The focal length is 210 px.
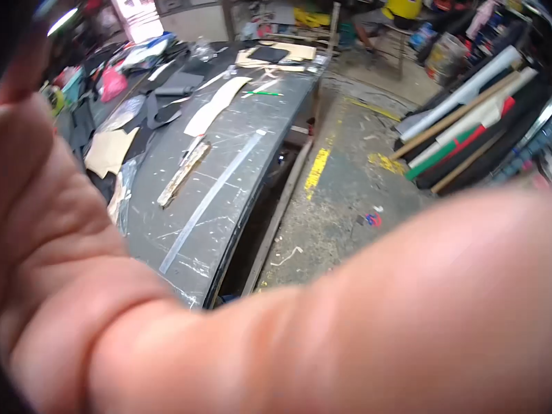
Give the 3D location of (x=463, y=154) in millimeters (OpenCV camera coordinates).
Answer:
(1446, -439, 1141)

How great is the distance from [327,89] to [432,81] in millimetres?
1244

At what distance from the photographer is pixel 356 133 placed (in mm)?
1753

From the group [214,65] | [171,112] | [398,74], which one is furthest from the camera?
[398,74]

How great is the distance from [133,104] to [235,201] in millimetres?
940

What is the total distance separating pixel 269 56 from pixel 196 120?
0.53 m

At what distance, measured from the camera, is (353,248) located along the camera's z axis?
4.650 ft

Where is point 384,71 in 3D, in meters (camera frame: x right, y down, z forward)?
(1.097, -1.460, 1.682)

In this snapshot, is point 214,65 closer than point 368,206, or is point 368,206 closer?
point 214,65

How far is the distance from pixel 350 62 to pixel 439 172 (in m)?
1.44

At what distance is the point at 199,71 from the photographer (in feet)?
3.01

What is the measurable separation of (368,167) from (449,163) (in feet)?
2.36

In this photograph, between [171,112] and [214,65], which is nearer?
[171,112]

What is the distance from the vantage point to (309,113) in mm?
1426

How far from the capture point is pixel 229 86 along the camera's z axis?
2.676 ft

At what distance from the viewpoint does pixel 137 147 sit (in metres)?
0.79

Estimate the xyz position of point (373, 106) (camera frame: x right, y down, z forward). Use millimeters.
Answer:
(935, -1011, 1776)

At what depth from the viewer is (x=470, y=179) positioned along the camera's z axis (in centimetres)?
116.4

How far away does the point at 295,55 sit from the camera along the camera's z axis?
893 mm

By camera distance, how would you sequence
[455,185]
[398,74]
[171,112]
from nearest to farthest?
[171,112] → [455,185] → [398,74]

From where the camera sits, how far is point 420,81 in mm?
1632

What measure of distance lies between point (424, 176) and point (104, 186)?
7.055ft

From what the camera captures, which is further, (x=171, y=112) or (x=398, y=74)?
(x=398, y=74)
